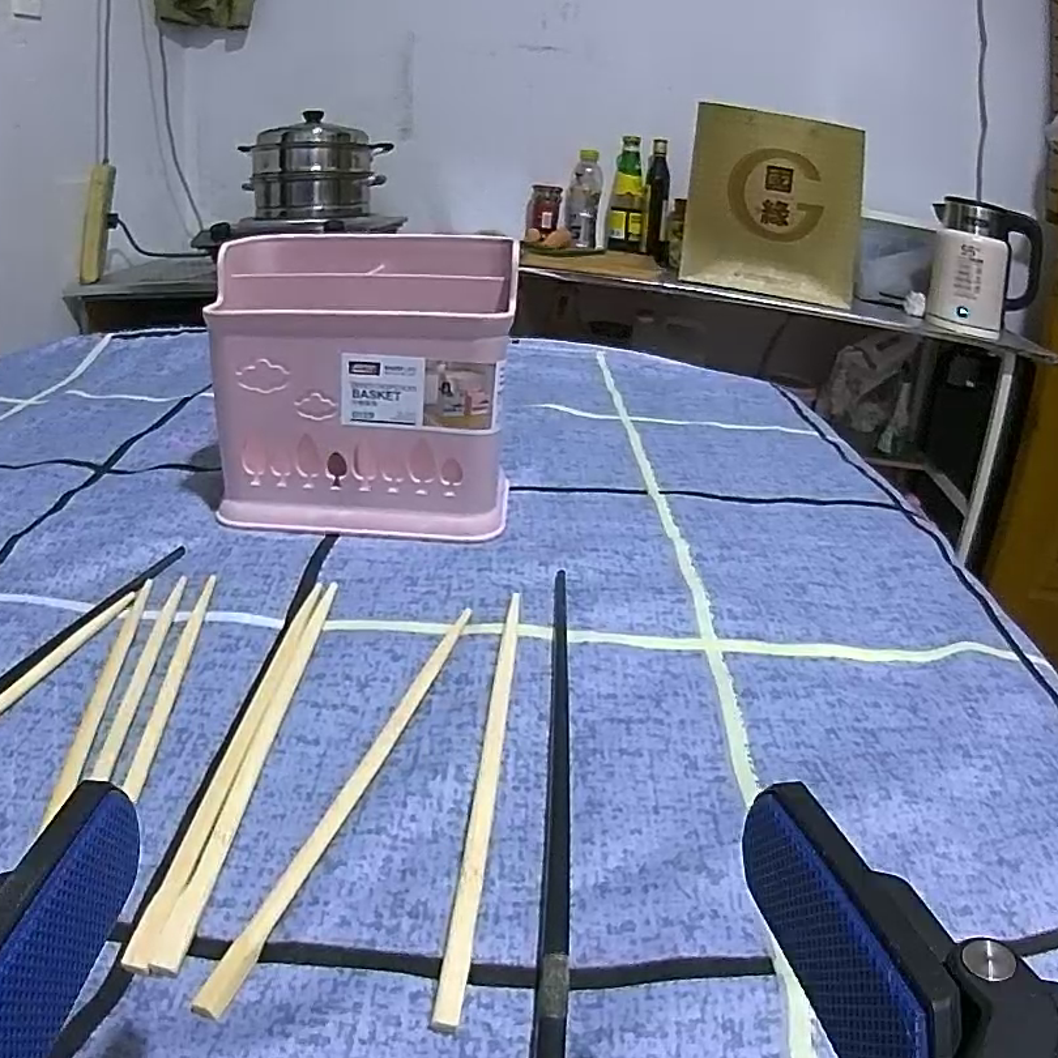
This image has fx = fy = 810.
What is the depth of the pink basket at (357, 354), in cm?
38.9
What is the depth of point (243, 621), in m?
0.322
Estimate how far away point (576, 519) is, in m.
0.413
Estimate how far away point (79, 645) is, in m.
0.301
